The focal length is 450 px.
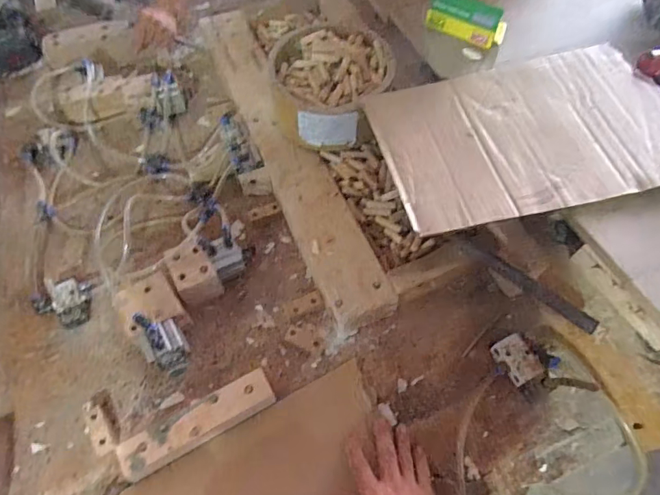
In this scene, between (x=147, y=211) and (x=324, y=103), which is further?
(x=147, y=211)

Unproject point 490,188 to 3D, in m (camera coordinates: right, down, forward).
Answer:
(0.225, -0.082, 0.631)

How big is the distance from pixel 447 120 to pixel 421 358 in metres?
0.372

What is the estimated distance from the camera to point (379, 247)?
0.757 metres

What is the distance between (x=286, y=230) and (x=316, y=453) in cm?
36.7

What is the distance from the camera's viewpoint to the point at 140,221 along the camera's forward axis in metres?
0.844

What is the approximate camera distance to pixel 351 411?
0.646 meters

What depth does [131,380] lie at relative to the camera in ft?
2.222

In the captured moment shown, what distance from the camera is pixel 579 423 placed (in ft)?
2.131

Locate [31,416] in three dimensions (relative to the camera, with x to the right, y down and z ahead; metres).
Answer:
(-0.432, 0.245, 0.652)

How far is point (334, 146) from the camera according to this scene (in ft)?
2.750

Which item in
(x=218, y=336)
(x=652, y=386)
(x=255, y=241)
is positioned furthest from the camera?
(x=255, y=241)

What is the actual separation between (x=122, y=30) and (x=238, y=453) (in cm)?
92.4

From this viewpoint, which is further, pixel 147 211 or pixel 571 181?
pixel 147 211

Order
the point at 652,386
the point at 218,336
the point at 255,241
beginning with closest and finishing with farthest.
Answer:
1. the point at 652,386
2. the point at 218,336
3. the point at 255,241

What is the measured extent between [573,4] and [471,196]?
21.43 inches

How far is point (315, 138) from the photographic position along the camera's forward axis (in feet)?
2.574

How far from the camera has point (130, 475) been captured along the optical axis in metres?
0.579

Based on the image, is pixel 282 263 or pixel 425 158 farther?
pixel 282 263

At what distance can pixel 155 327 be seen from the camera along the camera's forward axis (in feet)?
2.071

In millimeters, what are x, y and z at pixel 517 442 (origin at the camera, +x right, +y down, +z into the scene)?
(263, 274, 632)

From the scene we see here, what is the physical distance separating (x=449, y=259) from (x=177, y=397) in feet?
1.543

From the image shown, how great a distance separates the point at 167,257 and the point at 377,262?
1.079ft
